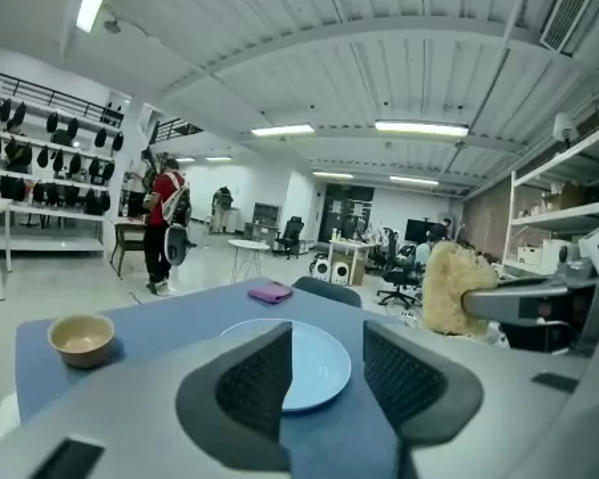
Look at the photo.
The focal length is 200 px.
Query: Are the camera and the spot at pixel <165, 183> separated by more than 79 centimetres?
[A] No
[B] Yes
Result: B
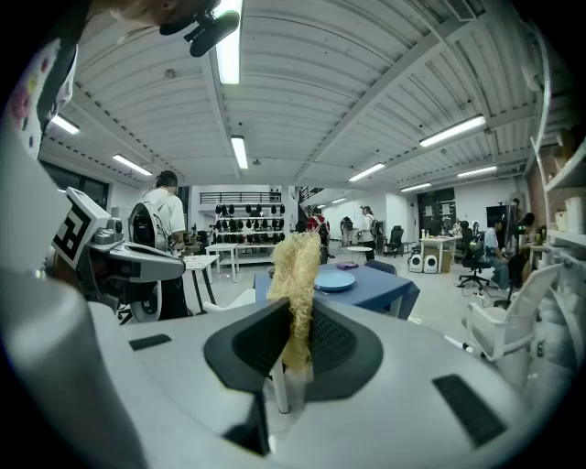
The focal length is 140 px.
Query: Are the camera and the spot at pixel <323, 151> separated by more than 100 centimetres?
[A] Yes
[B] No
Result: A
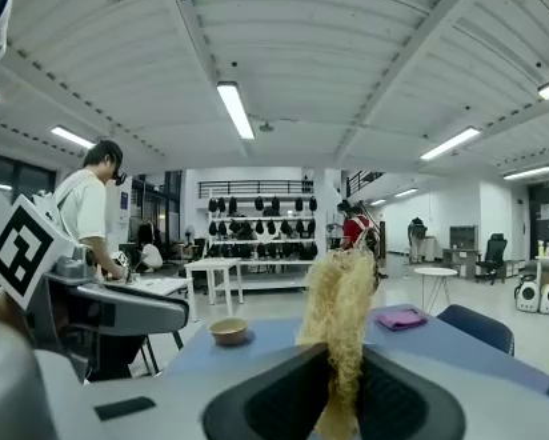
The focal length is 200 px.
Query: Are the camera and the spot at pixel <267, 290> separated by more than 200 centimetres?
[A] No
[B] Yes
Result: B
